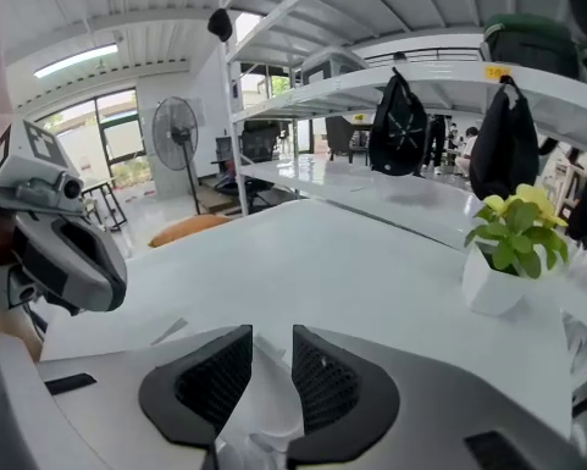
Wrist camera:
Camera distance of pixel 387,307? 0.20 m
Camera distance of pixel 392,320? 0.19 m
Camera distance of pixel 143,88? 2.34 m
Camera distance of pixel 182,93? 2.84 m
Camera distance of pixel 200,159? 3.45 m
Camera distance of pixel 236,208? 2.22 m
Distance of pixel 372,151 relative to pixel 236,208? 1.99 m
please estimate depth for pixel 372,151 0.46 m
